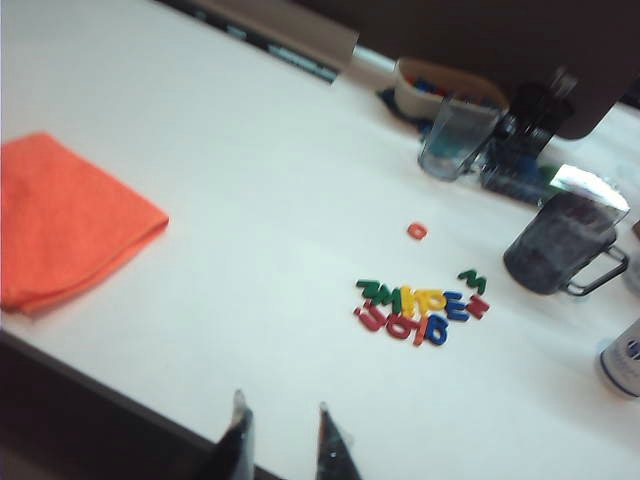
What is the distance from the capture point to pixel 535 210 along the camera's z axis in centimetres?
65.4

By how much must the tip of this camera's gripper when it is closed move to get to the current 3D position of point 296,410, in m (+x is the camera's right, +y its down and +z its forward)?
(-0.014, 0.099, 0.265)

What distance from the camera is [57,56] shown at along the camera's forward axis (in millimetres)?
578

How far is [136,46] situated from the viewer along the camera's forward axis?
644 mm

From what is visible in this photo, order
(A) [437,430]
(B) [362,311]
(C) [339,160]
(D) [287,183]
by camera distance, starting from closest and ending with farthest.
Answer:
(A) [437,430], (B) [362,311], (D) [287,183], (C) [339,160]

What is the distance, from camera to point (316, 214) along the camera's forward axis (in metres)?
0.52

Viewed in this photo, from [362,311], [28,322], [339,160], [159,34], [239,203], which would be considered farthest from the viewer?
[159,34]

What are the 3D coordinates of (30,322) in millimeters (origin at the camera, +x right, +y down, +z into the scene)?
(-225, 64, 348)

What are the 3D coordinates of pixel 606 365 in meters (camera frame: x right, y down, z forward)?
(0.292, 0.132, 0.475)

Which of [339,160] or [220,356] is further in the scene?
[339,160]

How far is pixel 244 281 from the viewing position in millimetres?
428

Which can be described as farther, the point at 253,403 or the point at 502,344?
the point at 502,344

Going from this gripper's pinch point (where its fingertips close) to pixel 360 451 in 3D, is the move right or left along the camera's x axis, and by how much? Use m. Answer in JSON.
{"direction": "right", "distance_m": 0.036}

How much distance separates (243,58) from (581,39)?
505 millimetres

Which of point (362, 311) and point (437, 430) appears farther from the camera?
point (362, 311)

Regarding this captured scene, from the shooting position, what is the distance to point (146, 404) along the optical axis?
1.096 feet

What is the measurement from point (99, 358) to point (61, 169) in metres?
0.19

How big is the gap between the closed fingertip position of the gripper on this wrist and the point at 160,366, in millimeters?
291

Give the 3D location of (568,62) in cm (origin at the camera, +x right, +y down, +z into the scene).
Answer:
(37.1, -26.9, 69.8)

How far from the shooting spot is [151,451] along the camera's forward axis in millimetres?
351

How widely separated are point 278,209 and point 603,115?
56.8 cm

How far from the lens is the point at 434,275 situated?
19.95 inches

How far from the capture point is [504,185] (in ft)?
2.10

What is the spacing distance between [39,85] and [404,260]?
18.44 inches

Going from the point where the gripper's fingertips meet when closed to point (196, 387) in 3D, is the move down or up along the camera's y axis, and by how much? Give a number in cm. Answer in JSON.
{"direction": "down", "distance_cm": 7.7}

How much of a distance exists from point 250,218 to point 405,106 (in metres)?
0.35

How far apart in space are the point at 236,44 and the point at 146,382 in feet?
1.87
